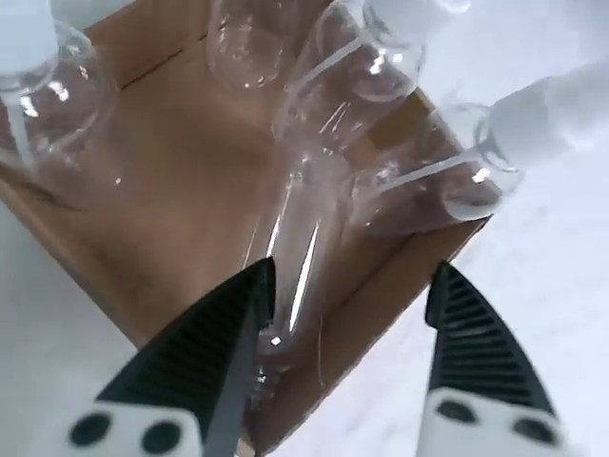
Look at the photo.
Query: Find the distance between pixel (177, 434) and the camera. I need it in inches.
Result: Approximately 2.9 inches.
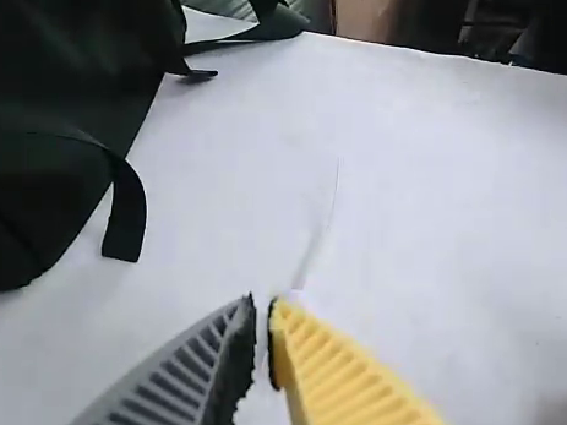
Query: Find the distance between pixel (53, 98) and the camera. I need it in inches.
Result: Approximately 14.2 inches.
